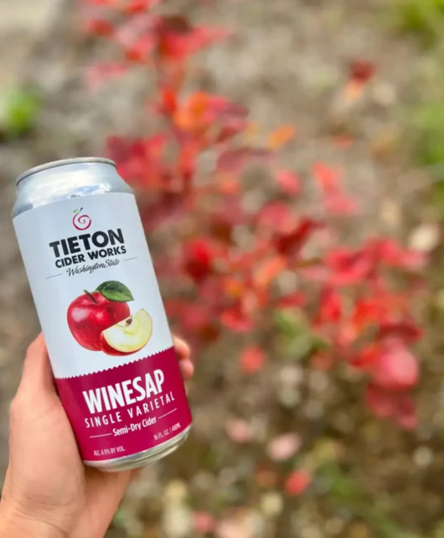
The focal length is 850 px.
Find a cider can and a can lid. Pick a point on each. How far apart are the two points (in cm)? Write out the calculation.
Cider can: pixel (101, 312), depth ≈ 44.3 cm
Can lid: pixel (63, 163), depth ≈ 44.6 cm
Difference in the image plane ≈ 8.0 cm
Depth difference = 44.6 − 44.3 = 0.3 cm
Total distance = √(difference in the image plane² + depth difference²) = √(8.0² + 0.3²) = 8.0 cm
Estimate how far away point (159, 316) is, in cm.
46.5
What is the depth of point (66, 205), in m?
0.438
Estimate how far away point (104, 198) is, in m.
0.445
